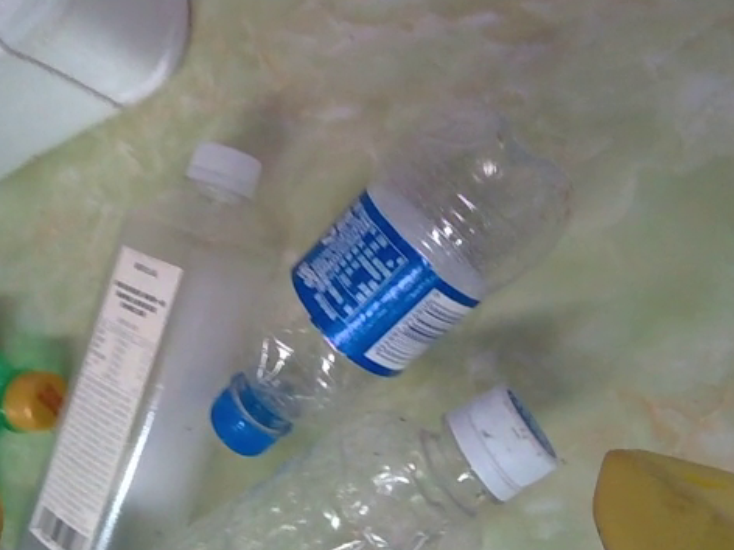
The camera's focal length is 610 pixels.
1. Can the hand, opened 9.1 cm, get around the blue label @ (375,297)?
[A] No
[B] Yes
B
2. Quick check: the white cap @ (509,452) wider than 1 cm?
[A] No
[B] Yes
B
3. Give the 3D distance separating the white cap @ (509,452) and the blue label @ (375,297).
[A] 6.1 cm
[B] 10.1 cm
A
